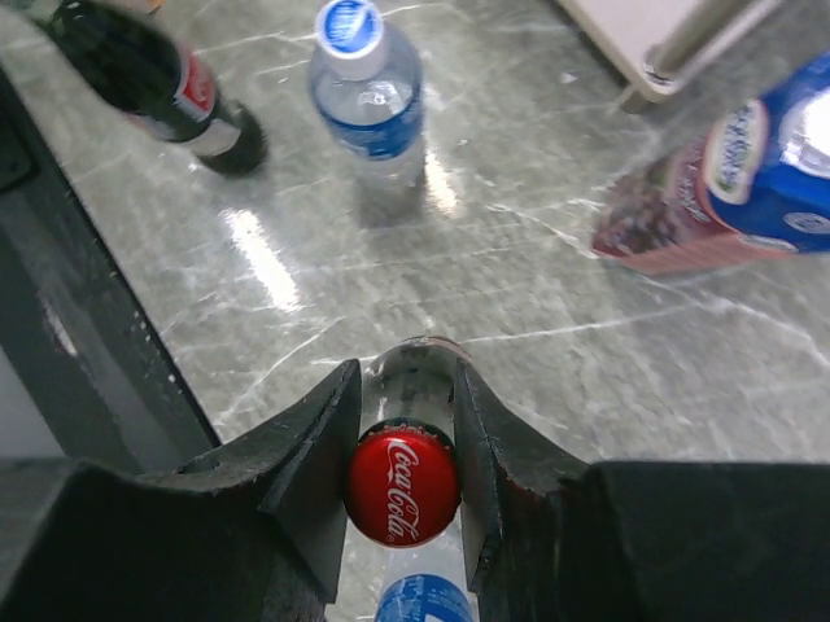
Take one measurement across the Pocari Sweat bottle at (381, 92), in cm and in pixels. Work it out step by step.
Real size ≈ 5.9 cm
Edges: (312, 94), (421, 92)
Apparent size = sqrt((421 - 312)^2 + (94 - 92)^2) = 109 px
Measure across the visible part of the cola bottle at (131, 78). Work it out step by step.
Real size ≈ 4.9 cm
Edges: (112, 104), (166, 35)
Apparent size = sqrt((166 - 112)^2 + (104 - 35)^2) = 88 px
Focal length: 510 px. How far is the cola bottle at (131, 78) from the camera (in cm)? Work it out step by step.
Distance = focal length * real size / apparent size = 510 * 4.9 / 88 = 28.4 cm
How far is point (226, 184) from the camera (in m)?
0.44
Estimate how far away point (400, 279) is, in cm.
43.7
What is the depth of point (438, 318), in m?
0.44
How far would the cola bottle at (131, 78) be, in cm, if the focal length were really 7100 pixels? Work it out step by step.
Distance = focal length * real size / apparent size = 7100 * 4.9 / 88 = 395.3 cm
